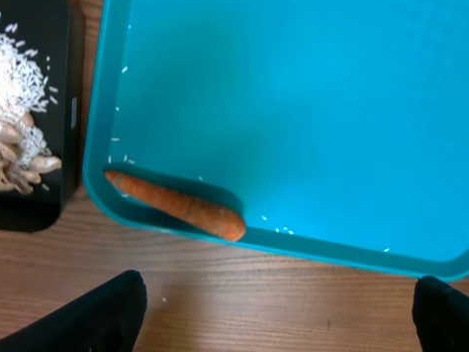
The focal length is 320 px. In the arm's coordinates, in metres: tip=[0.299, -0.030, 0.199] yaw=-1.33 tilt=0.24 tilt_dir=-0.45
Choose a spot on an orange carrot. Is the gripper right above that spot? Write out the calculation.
Orange carrot: pixel (199, 212)
Where the gripper would land: (245, 150)
Offset right in the image ~ -0.041 m
Offset up in the image ~ -0.048 m
Image right, in the arm's axes = (cos(yaw), sin(yaw)) = (cos(-1.33), sin(-1.33)) = (0.238, -0.971)
Image up, in the arm's axes = (-sin(yaw), cos(yaw)) = (0.971, 0.238)
Move = offset right * image right + offset up * image up = -0.041 * (0.238, -0.971) + (-0.048) * (0.971, 0.238) = (-0.056, 0.028) m
New position = tip + move = (0.299, -0.030) + (-0.056, 0.028) = (0.243, -0.002) m
Length of the move = sqrt((-0.056)**2 + 0.028**2) = 0.063 m
Lined up (within 0.02 m)? 0.063 >= 0.02, so no
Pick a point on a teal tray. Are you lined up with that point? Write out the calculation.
Teal tray: pixel (346, 113)
Where the gripper would land: (245, 150)
Offset right in the image ~ 0.093 m
Offset up in the image ~ 0.033 m
Image right, in the arm's axes = (cos(yaw), sin(yaw)) = (cos(-1.33), sin(-1.33)) = (0.238, -0.971)
Image up, in the arm's axes = (-sin(yaw), cos(yaw)) = (0.971, 0.238)
Move = offset right * image right + offset up * image up = 0.093 * (0.238, -0.971) + 0.033 * (0.971, 0.238) = (0.054, -0.082) m
New position = tip + move = (0.299, -0.030) + (0.054, -0.082) = (0.353, -0.112) m
Length of the move = sqrt(0.054**2 + (-0.082)**2) = 0.098 m
Lined up (within 0.02 m)? 0.098 >= 0.02, so no
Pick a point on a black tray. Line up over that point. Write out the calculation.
Black tray: pixel (49, 20)
Where the gripper would land: (245, 150)
Offset right in the image ~ -0.145 m
Offset up in the image ~ 0.102 m
Image right, in the arm's axes = (cos(yaw), sin(yaw)) = (cos(-1.33), sin(-1.33)) = (0.238, -0.971)
Image up, in the arm's axes = (-sin(yaw), cos(yaw)) = (0.971, 0.238)
Move = offset right * image right + offset up * image up = -0.145 * (0.238, -0.971) + 0.102 * (0.971, 0.238) = (0.065, 0.165) m
New position = tip + move = (0.299, -0.030) + (0.065, 0.165) = (0.364, 0.135) m
Length of the move = sqrt(0.065**2 + 0.165**2) = 0.177 m
Lined up already (within 0.02 m)? 0.177 >= 0.02, so no
